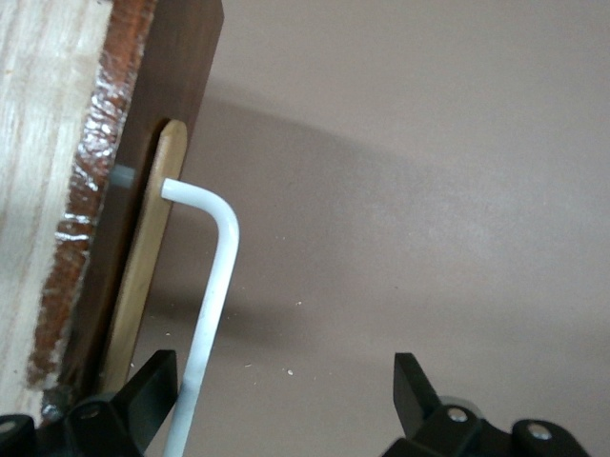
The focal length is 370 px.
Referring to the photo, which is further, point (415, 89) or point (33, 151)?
point (415, 89)

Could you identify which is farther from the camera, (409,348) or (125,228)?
(409,348)

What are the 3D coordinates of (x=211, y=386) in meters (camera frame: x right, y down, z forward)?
(-0.073, 0.116, 0.277)

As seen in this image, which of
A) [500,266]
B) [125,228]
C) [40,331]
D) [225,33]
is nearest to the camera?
[40,331]

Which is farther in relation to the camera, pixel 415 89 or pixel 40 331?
pixel 415 89

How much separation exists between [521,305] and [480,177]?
4.18 inches

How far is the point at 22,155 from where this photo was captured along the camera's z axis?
0.119m

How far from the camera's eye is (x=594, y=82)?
11.24 inches

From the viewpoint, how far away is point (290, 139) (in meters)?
0.273

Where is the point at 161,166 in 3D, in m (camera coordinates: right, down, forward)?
(-0.051, -0.023, 0.129)

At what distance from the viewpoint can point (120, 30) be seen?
0.323 feet

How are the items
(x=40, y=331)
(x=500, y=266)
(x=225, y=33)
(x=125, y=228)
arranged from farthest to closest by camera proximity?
(x=500, y=266) → (x=225, y=33) → (x=125, y=228) → (x=40, y=331)

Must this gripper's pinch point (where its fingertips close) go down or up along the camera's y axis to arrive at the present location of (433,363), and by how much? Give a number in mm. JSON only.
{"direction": "down", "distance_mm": 40}

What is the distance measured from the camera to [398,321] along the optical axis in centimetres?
28.4

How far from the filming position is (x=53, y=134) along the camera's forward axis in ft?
0.387

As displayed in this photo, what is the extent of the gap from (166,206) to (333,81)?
0.600 feet

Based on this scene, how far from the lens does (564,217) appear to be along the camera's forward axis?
0.947ft

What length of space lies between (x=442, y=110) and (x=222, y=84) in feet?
0.544

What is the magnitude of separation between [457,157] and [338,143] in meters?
0.092

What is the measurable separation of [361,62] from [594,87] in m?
0.184

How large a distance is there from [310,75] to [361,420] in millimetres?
265

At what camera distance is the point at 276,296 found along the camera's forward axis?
0.909 ft

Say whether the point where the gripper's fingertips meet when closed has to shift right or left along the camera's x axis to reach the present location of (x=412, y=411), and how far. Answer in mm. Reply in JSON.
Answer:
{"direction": "right", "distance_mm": 45}

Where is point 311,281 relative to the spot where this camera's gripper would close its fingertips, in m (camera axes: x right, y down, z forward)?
(0.013, -0.026, 0.114)

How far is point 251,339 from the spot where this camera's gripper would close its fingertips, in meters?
0.119

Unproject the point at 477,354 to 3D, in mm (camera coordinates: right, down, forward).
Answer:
(134, 96, 289)

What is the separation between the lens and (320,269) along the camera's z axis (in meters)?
0.278
